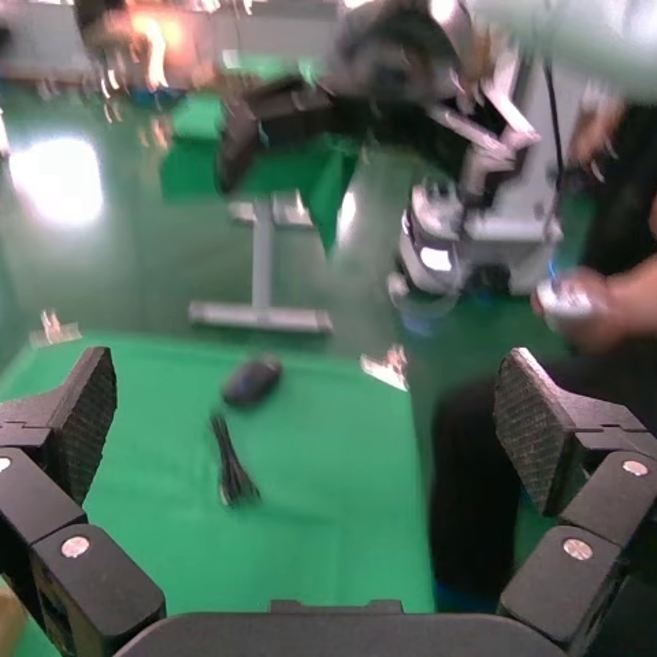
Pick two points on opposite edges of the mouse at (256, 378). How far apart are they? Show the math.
Real size: about 9.2 cm
Edges: (228, 404), (278, 360)
Size in the image = sqrt((278 - 228)^2 + (404 - 360)^2) = 67 px
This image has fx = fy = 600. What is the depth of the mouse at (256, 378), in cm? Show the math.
Distance = focal length * real size / size in the image = 600 * 9.2 / 67 = 82.4 cm
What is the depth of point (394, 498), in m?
0.666
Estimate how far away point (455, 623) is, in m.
0.070
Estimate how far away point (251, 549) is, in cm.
61.2
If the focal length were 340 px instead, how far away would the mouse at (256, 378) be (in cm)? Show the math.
Distance = focal length * real size / size in the image = 340 * 9.2 / 67 = 46.7 cm
